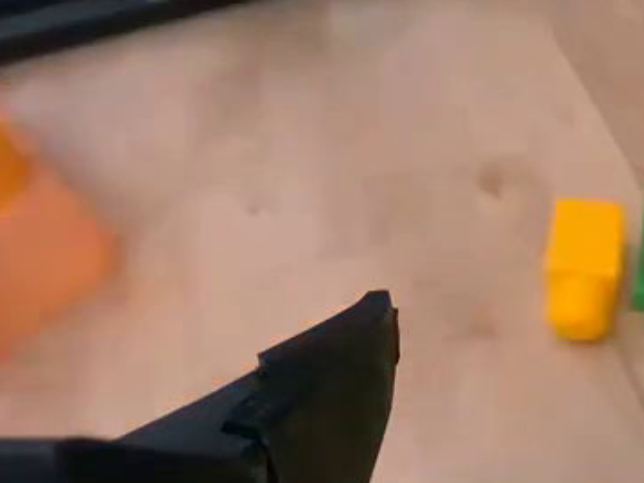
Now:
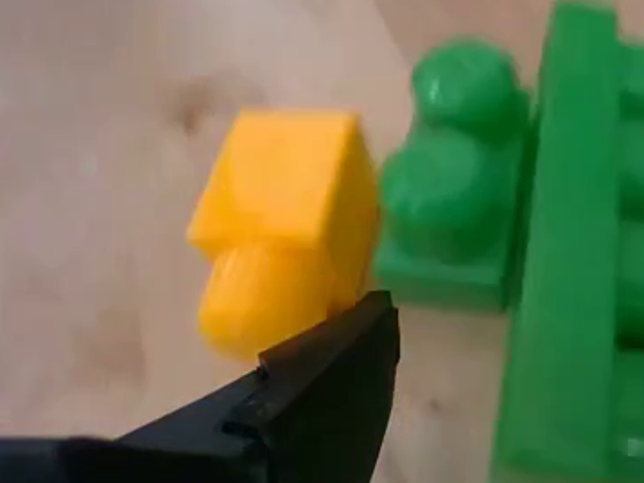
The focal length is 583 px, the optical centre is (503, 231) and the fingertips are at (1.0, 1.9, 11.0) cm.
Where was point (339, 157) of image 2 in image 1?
[618, 229]
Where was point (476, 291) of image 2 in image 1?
out of view
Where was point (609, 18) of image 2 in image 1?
out of view
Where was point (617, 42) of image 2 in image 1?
out of view
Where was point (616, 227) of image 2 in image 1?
out of view
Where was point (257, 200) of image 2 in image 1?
[583, 253]
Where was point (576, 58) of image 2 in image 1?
out of view
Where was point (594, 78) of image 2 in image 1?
out of view
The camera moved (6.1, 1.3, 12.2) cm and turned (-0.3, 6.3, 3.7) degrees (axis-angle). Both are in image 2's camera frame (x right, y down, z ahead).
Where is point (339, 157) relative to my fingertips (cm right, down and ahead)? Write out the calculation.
Same point in image 1: (618, 229)
Lens distortion: small
Corrected for the turn = (618, 229) rotated by (0.3, -6.3, -3.7) degrees = (552, 221)
Disparity in x = 552 - 339 = 213 px
Pixels from centre = 552 - 503 = 49 px
Depth = (focal length × move right - pixels from centre × move ahead) / disparity = (583 × 6.1 - 49 × 12.2) / 213 = (3556.3 - 597.8) / 213 = 2958.5 / 213 = 13.9 cm
Right of the camera = (x - centre x) × depth / focal length = (339 - 503) × 13.9 / 583 = -3.9 cm
Down from the camera = (y - centre y) × depth / focal length = (157 - 231) × 13.9 / 583 = -1.8 cm
From the fingertips = (right, down, depth) - fingertips = (-3.9, -1.8, 13.9) - (1.0, 1.9, 11.0) = (-4.9, -3.7, 2.9) cm
Is that point where the fingertips would close? no
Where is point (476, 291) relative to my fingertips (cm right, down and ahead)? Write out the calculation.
Same point in image 1: out of view, so can't triangulate
Depth by eye ≈ 13.6 cm
Right of the camera = (x - centre x) × depth / focal length = (476 - 503) × 13.6 / 583 = -0.6 cm
Down from the camera = (y - centre y) × depth / focal length = (291 - 231) × 13.6 / 583 = 1.4 cm
From the fingertips = (right, down, depth) - fingertips = (-0.6, 1.4, 13.6) - (1.0, 1.9, 11.0) = (-1.6, -0.5, 2.6) cm
Is that point where the fingertips would close? no
